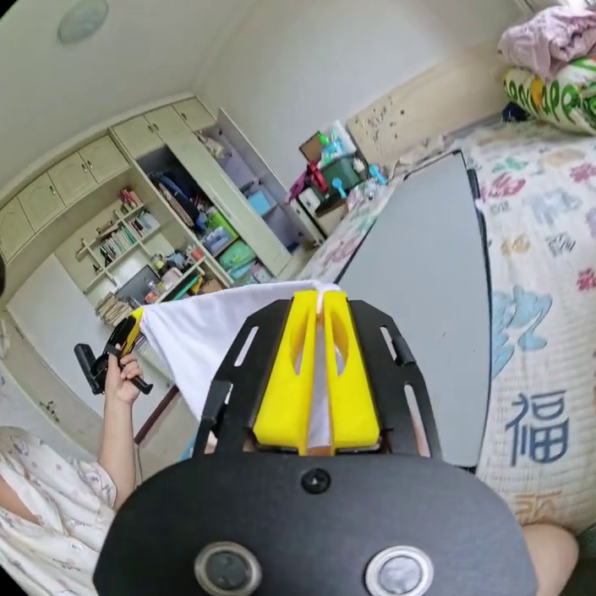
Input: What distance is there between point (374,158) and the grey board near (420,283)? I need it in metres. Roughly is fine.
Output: About 3.0 m
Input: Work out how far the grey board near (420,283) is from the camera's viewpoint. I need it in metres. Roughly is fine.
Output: About 0.7 m
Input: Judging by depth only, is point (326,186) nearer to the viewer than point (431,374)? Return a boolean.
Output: False
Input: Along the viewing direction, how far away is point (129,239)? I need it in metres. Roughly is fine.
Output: About 3.5 m
